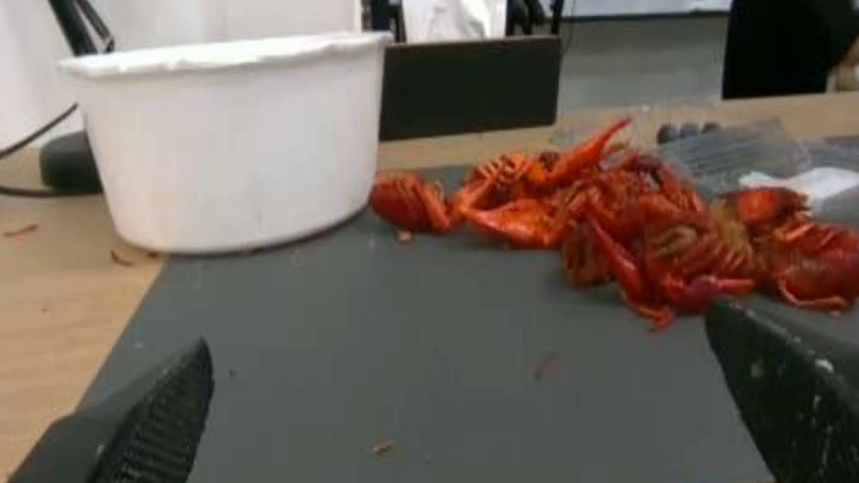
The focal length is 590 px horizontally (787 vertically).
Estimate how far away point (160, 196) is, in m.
0.35
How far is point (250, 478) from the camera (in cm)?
19.6
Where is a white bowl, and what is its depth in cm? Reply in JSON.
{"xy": [232, 146], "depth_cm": 33.9}
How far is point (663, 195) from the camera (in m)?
0.32
